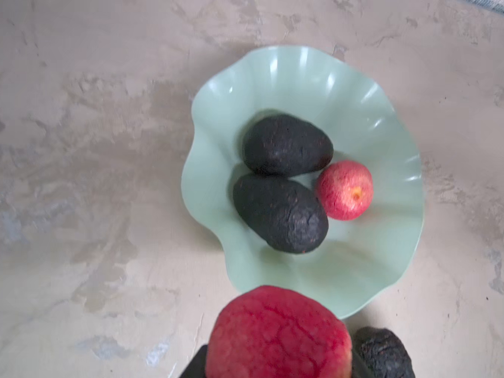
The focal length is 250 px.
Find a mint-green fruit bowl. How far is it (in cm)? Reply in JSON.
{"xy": [295, 81], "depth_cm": 25.0}
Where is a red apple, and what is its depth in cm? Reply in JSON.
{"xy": [345, 190], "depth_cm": 23.6}
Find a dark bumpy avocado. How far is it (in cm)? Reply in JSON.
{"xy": [280, 209], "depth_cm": 20.6}
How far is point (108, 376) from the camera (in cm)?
19.5
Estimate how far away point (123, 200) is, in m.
0.223
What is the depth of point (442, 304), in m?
0.305
